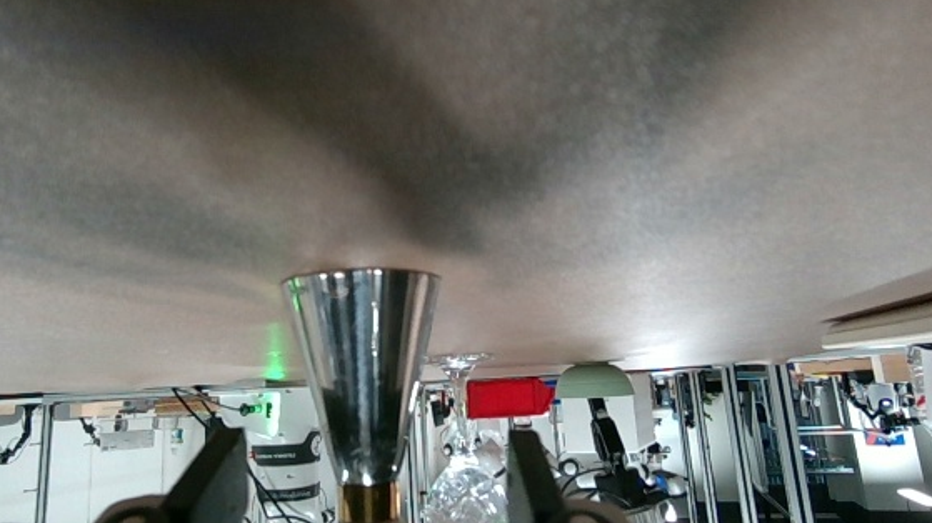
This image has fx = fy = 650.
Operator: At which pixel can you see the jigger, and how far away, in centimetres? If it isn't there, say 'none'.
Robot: (357, 357), 15.0cm
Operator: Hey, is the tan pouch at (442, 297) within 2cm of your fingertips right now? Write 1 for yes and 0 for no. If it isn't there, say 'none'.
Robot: none
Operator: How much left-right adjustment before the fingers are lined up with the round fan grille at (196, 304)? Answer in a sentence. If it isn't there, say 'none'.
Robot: none
